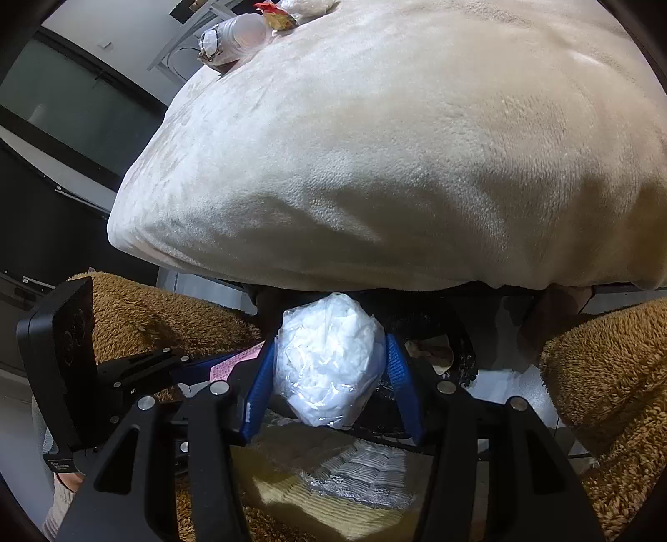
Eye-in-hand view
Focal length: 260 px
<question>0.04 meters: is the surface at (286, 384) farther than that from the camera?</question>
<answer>Yes</answer>
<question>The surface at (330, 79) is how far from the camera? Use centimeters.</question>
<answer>11.6</answer>
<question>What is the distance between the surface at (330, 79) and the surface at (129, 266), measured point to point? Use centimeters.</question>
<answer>141.0</answer>
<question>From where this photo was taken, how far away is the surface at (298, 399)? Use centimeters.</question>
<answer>9.1</answer>
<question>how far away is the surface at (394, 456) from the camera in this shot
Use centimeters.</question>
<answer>31.5</answer>
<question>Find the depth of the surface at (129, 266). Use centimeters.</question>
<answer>104.2</answer>
